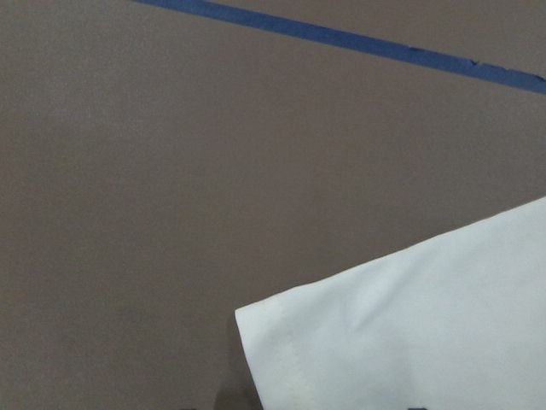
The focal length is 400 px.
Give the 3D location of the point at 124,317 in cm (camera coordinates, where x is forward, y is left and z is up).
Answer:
(16.2, 6.0, -4.5)

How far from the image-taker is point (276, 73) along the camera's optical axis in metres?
0.192

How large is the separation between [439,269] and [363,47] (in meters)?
0.112

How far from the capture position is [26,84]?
0.636 ft

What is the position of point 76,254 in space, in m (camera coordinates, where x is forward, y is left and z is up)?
(0.170, 0.084, -0.020)

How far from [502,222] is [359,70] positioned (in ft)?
0.309

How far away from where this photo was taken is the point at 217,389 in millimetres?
153

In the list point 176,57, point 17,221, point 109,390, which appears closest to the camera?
point 109,390

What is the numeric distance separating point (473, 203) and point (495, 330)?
0.172ft

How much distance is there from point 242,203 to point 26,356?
10.6 cm

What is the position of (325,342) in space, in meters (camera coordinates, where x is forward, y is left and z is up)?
(0.156, -0.020, -0.053)

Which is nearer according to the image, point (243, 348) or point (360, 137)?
point (243, 348)

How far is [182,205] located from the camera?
0.174 metres

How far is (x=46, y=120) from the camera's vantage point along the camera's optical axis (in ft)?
0.617

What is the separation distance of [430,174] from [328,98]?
0.191ft

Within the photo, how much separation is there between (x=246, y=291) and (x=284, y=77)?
103 millimetres

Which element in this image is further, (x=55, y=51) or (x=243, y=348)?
(x=55, y=51)

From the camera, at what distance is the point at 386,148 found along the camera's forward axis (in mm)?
180

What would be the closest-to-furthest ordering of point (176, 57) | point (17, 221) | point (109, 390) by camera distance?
point (109, 390) < point (17, 221) < point (176, 57)

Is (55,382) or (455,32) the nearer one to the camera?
(55,382)

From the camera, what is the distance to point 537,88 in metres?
0.187

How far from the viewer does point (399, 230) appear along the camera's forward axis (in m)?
0.169

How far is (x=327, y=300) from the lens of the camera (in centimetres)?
16.0
